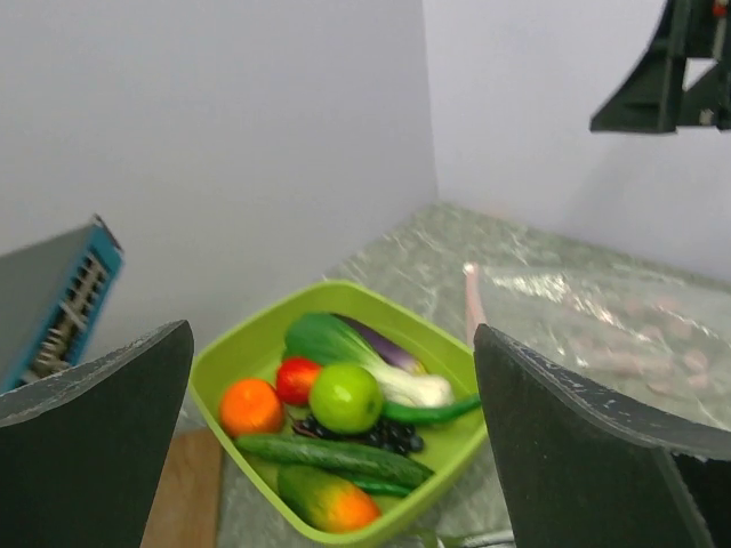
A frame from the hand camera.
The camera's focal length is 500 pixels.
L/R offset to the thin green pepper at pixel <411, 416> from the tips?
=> right by 7.1 cm
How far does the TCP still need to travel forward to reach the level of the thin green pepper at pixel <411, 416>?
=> approximately 14.6 cm
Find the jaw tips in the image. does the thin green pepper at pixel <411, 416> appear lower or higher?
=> lower
